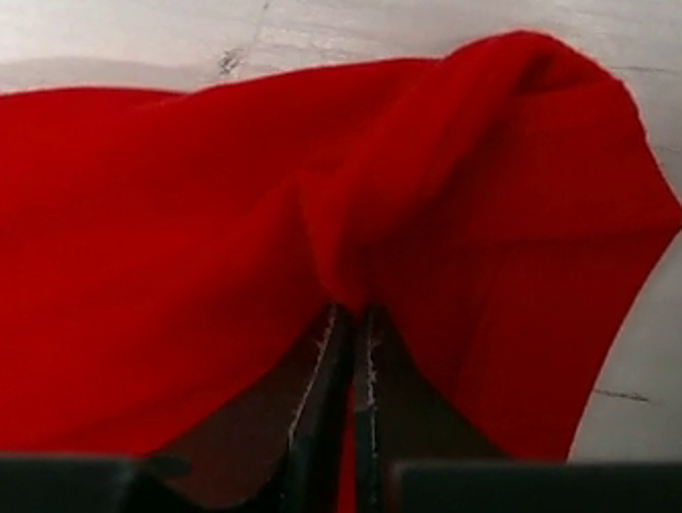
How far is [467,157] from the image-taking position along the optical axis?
13.3cm

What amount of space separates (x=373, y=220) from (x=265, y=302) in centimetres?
2.7

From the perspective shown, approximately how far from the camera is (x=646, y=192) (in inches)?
5.29

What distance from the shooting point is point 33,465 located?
0.115 feet

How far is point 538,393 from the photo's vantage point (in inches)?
5.76

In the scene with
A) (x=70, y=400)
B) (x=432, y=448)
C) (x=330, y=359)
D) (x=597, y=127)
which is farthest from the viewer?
(x=70, y=400)

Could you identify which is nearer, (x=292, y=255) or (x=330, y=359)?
(x=330, y=359)

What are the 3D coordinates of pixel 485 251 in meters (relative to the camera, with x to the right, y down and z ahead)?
(0.026, -0.001, 0.140)

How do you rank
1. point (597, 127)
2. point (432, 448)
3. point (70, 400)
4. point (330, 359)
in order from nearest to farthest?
1. point (432, 448)
2. point (330, 359)
3. point (597, 127)
4. point (70, 400)

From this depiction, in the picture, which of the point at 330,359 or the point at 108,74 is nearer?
the point at 330,359

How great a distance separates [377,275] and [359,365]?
3.2 centimetres

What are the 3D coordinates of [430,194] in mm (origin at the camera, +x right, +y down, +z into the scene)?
(15, -10, 133)

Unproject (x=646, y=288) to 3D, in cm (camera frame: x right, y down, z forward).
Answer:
(5.7, 0.6, 14.4)

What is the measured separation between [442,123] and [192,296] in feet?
0.181

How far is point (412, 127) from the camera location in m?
0.131

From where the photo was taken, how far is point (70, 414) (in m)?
0.158

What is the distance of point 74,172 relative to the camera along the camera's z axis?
5.72 inches

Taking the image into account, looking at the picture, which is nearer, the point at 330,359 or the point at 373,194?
the point at 330,359

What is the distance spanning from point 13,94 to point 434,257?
3.23 inches

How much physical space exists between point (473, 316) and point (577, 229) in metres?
0.024

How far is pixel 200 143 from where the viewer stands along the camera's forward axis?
14.1cm

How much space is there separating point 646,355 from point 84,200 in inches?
4.24

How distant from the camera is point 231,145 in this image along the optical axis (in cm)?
14.0
